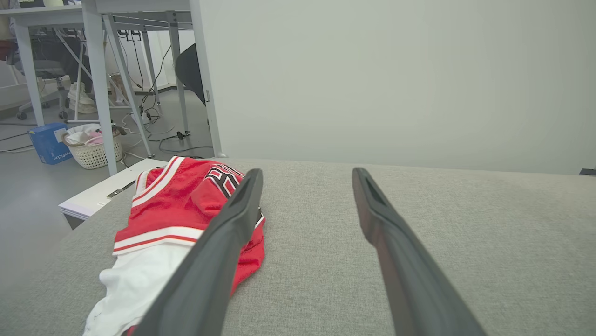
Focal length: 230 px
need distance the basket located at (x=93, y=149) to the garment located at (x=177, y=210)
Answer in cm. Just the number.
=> 123.8
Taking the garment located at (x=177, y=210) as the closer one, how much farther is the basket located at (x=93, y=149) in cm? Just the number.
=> 84.6
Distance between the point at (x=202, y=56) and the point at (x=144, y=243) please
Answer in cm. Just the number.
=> 55.5
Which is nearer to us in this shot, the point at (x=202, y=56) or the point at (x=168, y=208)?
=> point at (x=168, y=208)
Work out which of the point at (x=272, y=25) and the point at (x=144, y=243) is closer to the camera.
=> point at (x=144, y=243)
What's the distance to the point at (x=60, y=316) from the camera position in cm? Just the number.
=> 20.5
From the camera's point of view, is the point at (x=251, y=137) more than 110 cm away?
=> No.
